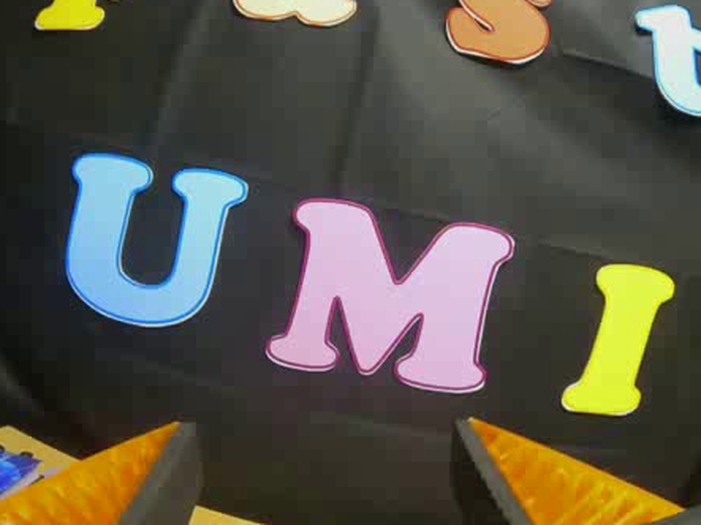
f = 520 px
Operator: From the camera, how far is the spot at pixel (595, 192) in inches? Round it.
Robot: ~32 inches.
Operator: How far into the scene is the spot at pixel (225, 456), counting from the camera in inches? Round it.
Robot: ~33 inches.
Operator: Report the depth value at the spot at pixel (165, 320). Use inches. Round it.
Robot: ~33 inches.
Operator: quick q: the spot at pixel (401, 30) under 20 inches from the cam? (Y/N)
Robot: N.
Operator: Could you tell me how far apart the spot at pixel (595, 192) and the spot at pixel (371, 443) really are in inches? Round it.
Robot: ~24 inches.
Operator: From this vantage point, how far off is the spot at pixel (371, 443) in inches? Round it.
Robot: ~32 inches.
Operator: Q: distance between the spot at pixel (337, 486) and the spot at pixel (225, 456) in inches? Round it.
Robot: ~8 inches.
